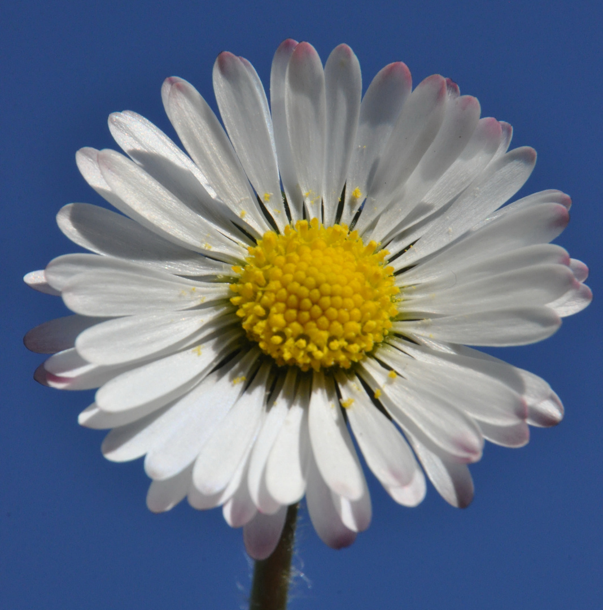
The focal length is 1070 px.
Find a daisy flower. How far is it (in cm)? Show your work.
Position in the image: (306, 291)
Edges: (29, 347), (563, 249)
Apparent size = √((563 - 29)² + (347 - 249)²) = 543 px
Physical size ≈ 2.3 cm
Distance = focal length · physical size / apparent size = 1070 · 2.3 / 543 = 4.5 cm
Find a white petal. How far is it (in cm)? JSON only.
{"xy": [283, 128], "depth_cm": 4.7}
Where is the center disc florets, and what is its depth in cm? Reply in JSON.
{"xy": [315, 295], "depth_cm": 4.6}
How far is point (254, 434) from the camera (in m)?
0.044
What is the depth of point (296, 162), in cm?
4.8
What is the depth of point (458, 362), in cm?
4.5
